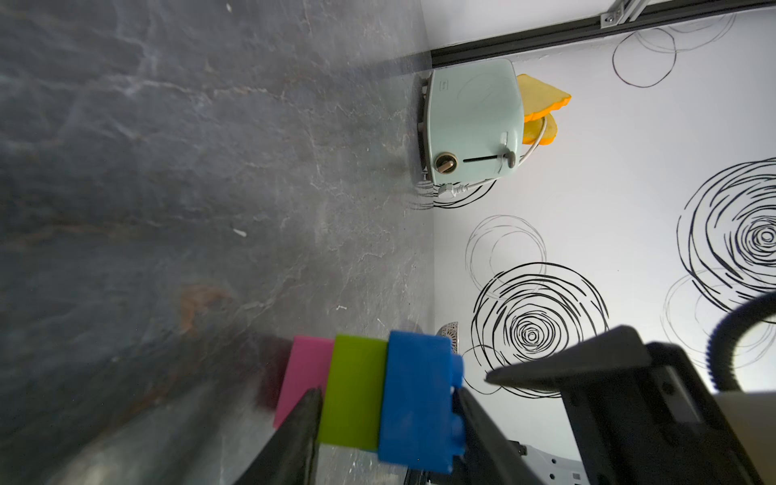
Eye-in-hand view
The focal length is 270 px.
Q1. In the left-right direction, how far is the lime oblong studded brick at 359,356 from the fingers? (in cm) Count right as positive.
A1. -0.8

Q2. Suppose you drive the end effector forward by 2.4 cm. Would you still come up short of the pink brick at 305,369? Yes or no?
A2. No.

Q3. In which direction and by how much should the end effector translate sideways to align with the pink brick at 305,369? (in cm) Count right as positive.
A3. -3.1

